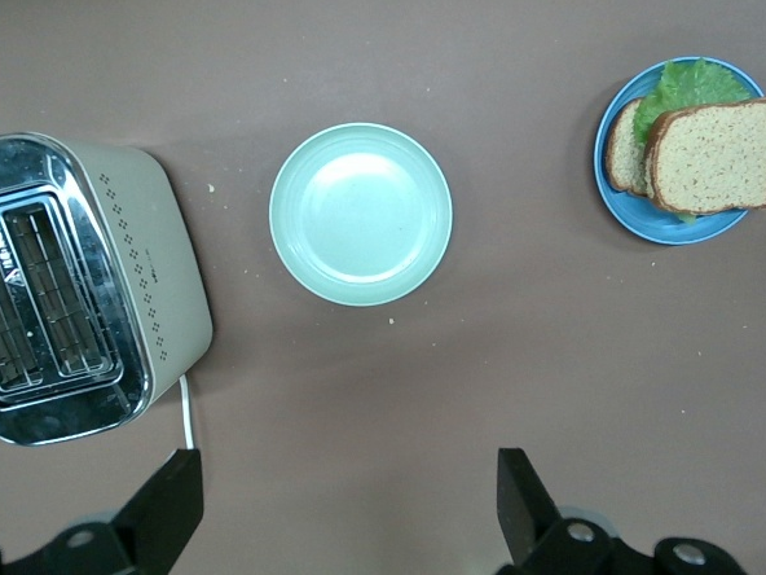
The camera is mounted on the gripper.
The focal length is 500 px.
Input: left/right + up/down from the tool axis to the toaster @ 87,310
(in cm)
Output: 22.6 cm left, then 1.0 cm up
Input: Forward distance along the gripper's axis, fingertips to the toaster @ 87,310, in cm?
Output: 23.3 cm
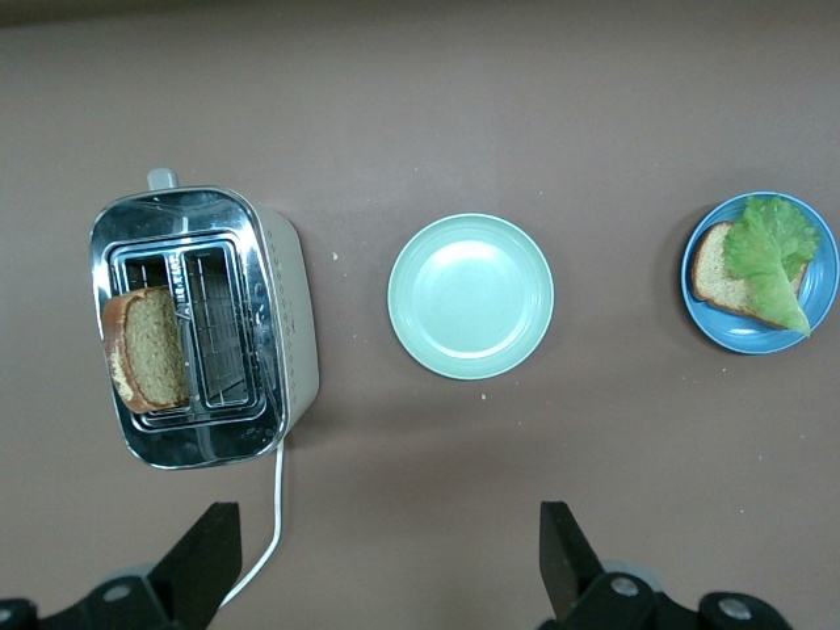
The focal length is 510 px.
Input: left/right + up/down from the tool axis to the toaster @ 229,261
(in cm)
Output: 15.8 cm left, then 8.9 cm up
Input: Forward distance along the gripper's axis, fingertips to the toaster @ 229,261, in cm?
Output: 28.1 cm
